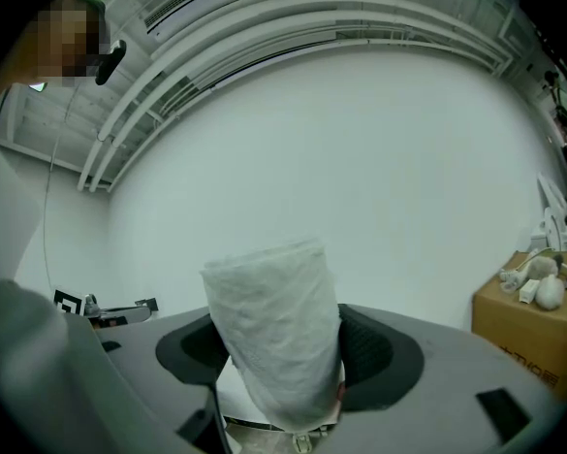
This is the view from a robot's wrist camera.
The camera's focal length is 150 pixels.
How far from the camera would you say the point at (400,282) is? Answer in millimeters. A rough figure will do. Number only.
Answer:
506
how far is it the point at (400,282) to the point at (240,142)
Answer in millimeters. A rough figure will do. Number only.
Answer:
1122
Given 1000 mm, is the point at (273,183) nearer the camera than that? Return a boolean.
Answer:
true
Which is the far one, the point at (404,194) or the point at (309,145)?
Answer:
point at (309,145)
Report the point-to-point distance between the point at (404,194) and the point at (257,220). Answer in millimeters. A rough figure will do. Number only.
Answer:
705
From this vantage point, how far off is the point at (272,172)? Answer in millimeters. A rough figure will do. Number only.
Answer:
722
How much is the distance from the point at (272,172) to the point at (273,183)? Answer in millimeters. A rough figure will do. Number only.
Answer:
67
